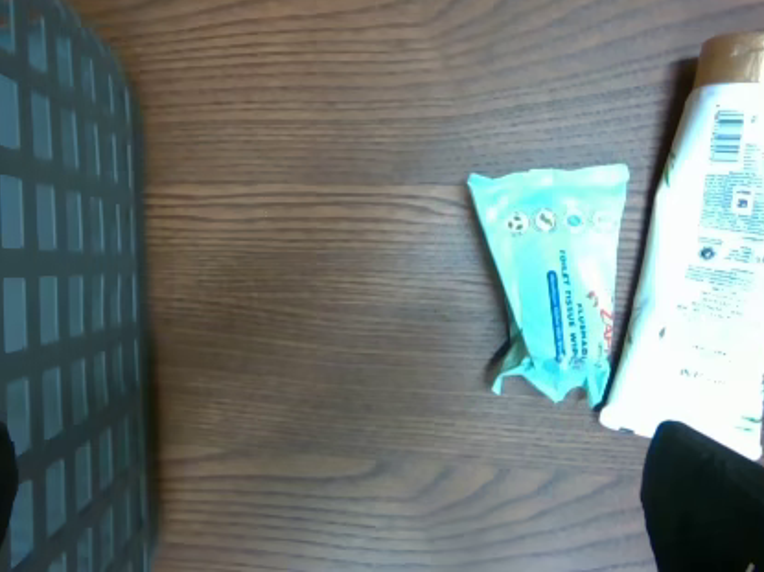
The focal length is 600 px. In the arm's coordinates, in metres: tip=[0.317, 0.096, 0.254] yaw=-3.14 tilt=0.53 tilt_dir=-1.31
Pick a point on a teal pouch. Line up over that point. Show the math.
Teal pouch: pixel (547, 210)
Spot straight below the gripper: (382, 326)
Gap right in the image ~ 0.088 m
Gap up in the image ~ 0.065 m
Image right, in the arm's axes = (cos(yaw), sin(yaw)) = (cos(-3.14), sin(-3.14)) = (-1.000, -0.002)
Image up, in the arm's axes = (-sin(yaw), cos(yaw)) = (0.002, -1.000)
Move = gap right * image right + gap up * image up = 0.088 * (-1.000, -0.002) + 0.065 * (0.002, -1.000) = (-0.088, -0.065) m
New position = tip + move = (0.317, 0.096) + (-0.088, -0.065) = (0.229, 0.031) m
Distance to move = sqrt((-0.088)**2 + (-0.065)**2) = 0.109 m
Lined up before moving (within 0.02 m)? 0.109 >= 0.02, so no
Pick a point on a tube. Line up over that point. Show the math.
Tube: pixel (691, 377)
Spot straight below the gripper: (382, 326)
Gap right in the image ~ 0.160 m
Gap up in the image ~ -0.021 m
Image right, in the arm's axes = (cos(yaw), sin(yaw)) = (cos(-3.14), sin(-3.14)) = (-1.000, -0.002)
Image up, in the arm's axes = (-sin(yaw), cos(yaw)) = (0.002, -1.000)
Move = gap right * image right + gap up * image up = 0.160 * (-1.000, -0.002) + (-0.021) * (0.002, -1.000) = (-0.160, 0.021) m
New position = tip + move = (0.317, 0.096) + (-0.160, 0.021) = (0.157, 0.117) m
Distance to move = sqrt((-0.160)**2 + 0.021**2) = 0.161 m
Lined up before moving (within 0.02 m)? 0.161 >= 0.02, so no
